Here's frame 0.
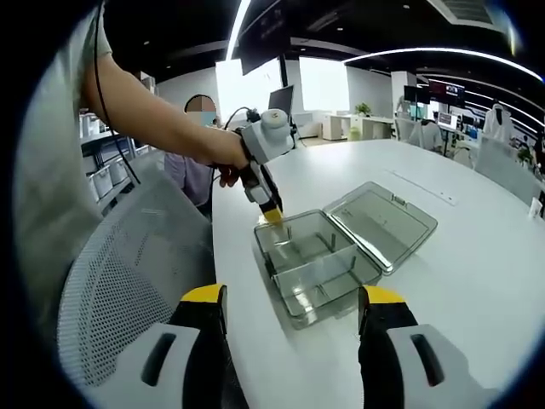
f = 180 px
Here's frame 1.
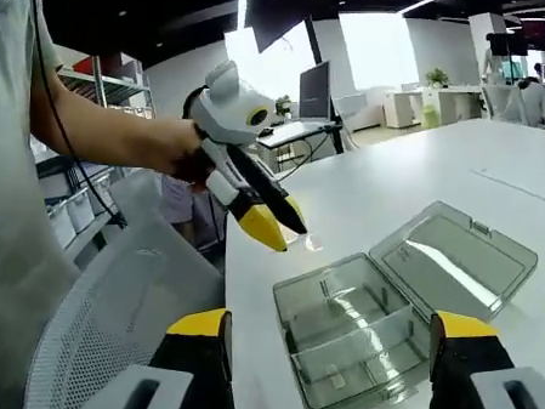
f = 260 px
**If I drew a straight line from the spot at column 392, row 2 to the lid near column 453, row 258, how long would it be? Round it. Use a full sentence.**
Between the spot at column 392, row 2 and the lid near column 453, row 258, the distance is 539 cm.

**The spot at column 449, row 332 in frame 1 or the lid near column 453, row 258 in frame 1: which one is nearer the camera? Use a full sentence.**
Out of the spot at column 449, row 332 in frame 1 and the lid near column 453, row 258 in frame 1, closest to the camera is the spot at column 449, row 332 in frame 1.

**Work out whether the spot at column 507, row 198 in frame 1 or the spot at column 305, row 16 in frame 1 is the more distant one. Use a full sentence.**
Between the spot at column 507, row 198 in frame 1 and the spot at column 305, row 16 in frame 1, the more distant from the lens is the spot at column 305, row 16 in frame 1.

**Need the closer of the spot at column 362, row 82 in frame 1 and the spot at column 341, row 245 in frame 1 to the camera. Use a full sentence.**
Looking at the spot at column 362, row 82 in frame 1 and the spot at column 341, row 245 in frame 1, the camera sits closer to the spot at column 341, row 245 in frame 1.

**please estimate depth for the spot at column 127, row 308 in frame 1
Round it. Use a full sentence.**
Measured from the camera, the spot at column 127, row 308 in frame 1 is 25 cm away.

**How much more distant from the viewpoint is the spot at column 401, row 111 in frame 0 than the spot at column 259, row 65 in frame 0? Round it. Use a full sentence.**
The camera's distance to the spot at column 401, row 111 in frame 0 is greater than its distance to the spot at column 259, row 65 in frame 0 by 240 cm.

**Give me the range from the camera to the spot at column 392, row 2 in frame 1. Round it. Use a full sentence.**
The spot at column 392, row 2 in frame 1 has a depth from the camera of 333 cm.

